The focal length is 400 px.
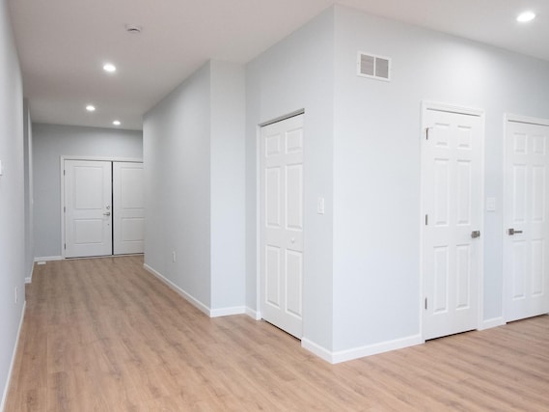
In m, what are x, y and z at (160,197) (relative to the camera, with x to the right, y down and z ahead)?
(-1.82, -0.14, 6.31)

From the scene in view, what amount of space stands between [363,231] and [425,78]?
149 cm

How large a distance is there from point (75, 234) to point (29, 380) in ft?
20.2

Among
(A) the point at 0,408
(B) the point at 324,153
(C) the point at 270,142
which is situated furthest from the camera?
(C) the point at 270,142

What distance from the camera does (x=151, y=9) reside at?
3.17 meters

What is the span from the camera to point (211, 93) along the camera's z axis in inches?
171

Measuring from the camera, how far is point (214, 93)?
171 inches

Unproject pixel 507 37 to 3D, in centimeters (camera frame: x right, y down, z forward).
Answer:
(216, -157, 377)

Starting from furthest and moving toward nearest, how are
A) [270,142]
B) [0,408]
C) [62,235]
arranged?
1. [62,235]
2. [270,142]
3. [0,408]

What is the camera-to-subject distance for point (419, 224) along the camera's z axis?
11.5 feet

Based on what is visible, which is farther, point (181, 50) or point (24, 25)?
point (181, 50)

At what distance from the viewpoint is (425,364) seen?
309 centimetres

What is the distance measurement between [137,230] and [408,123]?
7098 millimetres

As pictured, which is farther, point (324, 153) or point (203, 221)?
point (203, 221)

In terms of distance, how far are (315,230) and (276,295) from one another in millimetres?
1014

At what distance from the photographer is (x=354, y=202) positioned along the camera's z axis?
3183mm

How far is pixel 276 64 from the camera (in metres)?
3.86

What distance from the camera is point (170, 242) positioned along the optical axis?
5.81m

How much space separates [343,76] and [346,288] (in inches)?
65.2

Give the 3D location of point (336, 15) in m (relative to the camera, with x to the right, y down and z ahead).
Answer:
(0.47, -1.46, 3.08)

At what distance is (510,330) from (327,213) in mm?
2340

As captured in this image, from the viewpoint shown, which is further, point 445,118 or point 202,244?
point 202,244

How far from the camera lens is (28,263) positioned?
6.04 m
